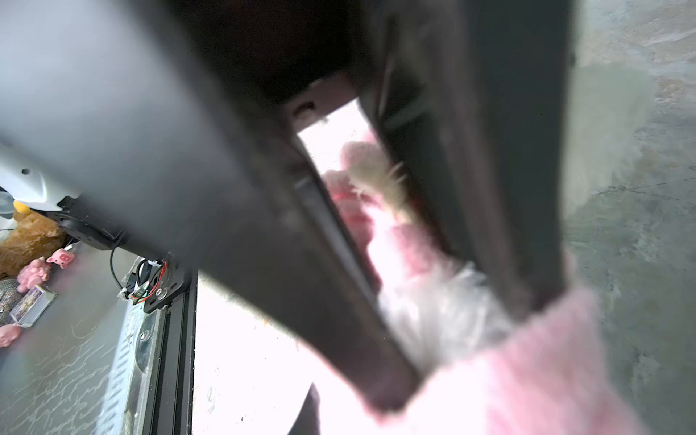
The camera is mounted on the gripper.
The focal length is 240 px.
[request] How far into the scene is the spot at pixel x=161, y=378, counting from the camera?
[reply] 0.274 m.
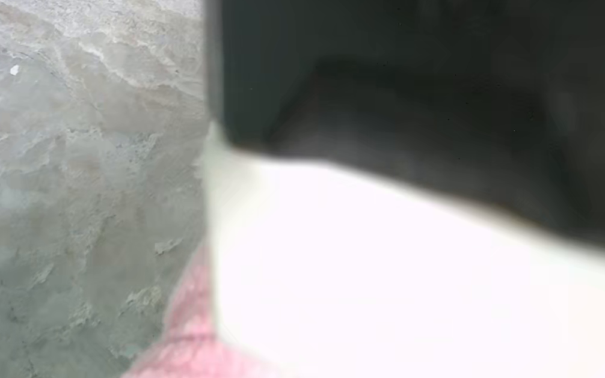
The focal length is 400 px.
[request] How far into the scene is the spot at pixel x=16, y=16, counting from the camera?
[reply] 0.324 m.
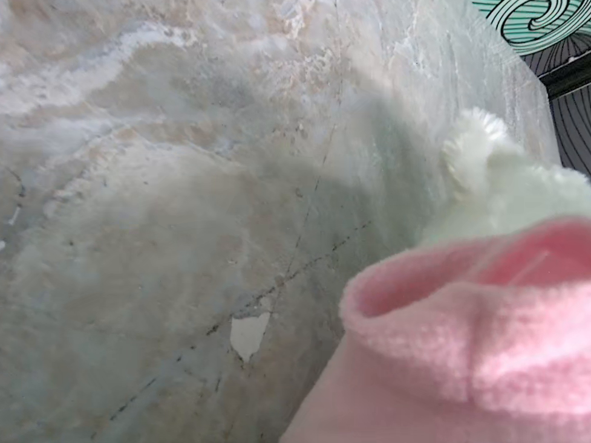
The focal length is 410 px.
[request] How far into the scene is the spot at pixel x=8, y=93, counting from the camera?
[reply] 0.120 m.
